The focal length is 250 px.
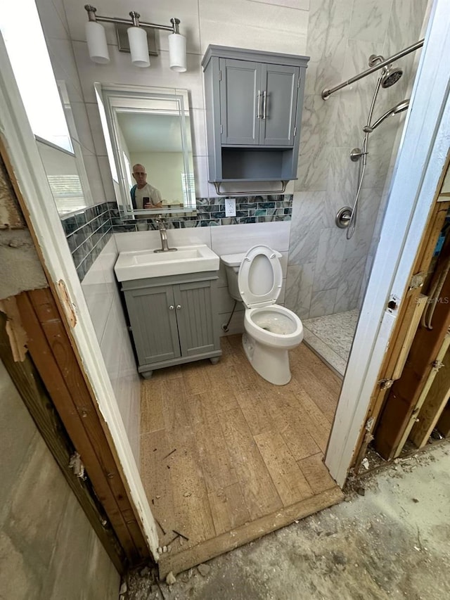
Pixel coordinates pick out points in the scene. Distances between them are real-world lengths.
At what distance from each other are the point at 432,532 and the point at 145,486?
1190 millimetres

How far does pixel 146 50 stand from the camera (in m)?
1.28

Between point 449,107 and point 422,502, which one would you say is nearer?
point 449,107

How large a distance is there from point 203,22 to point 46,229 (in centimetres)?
174

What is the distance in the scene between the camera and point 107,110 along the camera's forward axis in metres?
1.42

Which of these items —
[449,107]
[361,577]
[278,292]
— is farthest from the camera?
[278,292]

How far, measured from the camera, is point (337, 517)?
1019mm

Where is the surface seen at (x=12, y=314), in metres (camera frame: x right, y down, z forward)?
(-0.38, 0.02, 0.44)

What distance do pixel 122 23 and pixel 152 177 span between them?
0.70 m

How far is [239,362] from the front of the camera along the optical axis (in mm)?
1887

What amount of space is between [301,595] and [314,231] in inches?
81.6

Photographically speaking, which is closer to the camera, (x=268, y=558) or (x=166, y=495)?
(x=268, y=558)

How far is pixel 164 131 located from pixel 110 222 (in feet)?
2.17

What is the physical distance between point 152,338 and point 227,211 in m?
1.04

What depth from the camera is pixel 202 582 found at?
864 mm

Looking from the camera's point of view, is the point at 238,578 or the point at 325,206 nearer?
the point at 238,578

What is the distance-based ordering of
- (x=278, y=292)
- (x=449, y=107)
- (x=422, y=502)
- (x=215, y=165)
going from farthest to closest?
(x=278, y=292)
(x=215, y=165)
(x=422, y=502)
(x=449, y=107)

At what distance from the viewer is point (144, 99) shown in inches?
57.6

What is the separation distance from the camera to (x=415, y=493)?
1.08 m

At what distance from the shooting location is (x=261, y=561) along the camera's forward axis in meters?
0.91

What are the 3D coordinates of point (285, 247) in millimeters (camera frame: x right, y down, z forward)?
(499, -438, 2045)

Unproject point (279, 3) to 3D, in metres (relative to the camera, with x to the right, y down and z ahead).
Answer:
(0.32, -1.73, 1.44)

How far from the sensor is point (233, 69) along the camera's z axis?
1.35 meters
